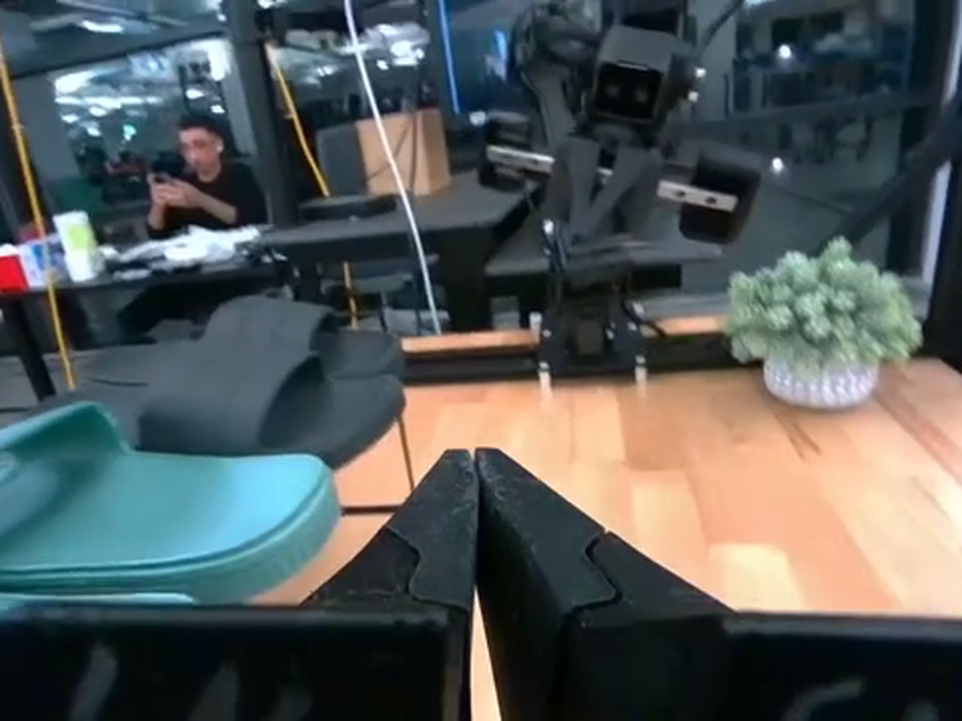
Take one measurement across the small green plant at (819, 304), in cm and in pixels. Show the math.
Actual size ~ 10.3 cm
Opposite edges: (812, 257), (829, 368)
Size in pixels = sqrt((829 - 812)**2 + (368 - 257)**2) = 112 px
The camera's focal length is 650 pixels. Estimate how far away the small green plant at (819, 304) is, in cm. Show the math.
Depth = focal length * actual size / size in pixels = 650 * 10.3 / 112 = 59.8 cm
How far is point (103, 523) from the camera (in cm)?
28.7
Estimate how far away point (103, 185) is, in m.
3.52
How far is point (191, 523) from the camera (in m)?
0.27
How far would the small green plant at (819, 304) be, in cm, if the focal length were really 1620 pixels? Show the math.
Depth = focal length * actual size / size in pixels = 1620 * 10.3 / 112 = 149.0 cm
